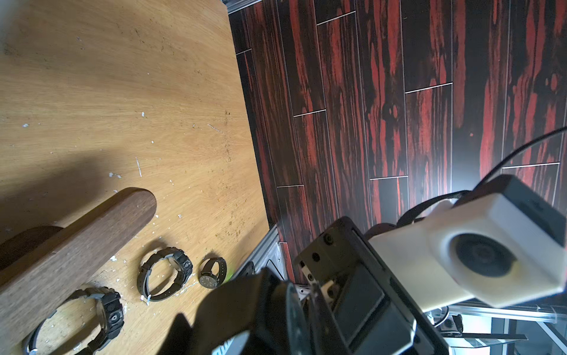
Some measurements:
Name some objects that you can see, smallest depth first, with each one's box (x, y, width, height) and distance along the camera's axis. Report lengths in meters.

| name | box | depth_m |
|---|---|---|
| black wristwatch | [22, 287, 102, 68] | 0.242 |
| black wristwatch | [137, 247, 56, 54] | 0.346 |
| black wristwatch | [199, 257, 28, 32] | 0.424 |

